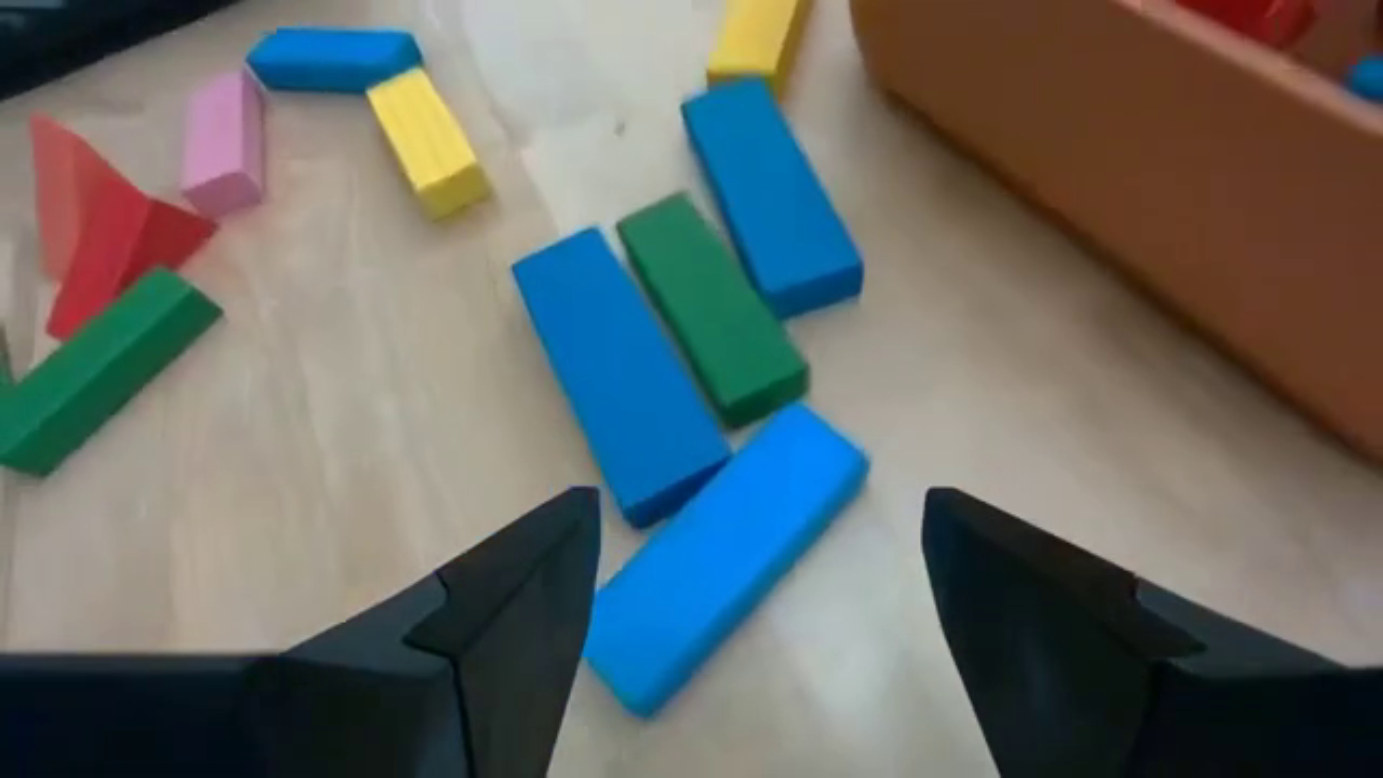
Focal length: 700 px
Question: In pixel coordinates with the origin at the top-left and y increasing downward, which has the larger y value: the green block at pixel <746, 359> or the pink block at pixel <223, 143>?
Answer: The green block

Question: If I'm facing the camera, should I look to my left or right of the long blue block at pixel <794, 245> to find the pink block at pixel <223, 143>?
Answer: Right

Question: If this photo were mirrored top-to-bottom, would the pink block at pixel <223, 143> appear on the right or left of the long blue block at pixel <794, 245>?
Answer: Left

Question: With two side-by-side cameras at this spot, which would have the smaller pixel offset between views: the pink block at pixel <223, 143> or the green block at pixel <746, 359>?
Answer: The pink block

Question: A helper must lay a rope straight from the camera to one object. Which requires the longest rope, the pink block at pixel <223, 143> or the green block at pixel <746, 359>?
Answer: The pink block

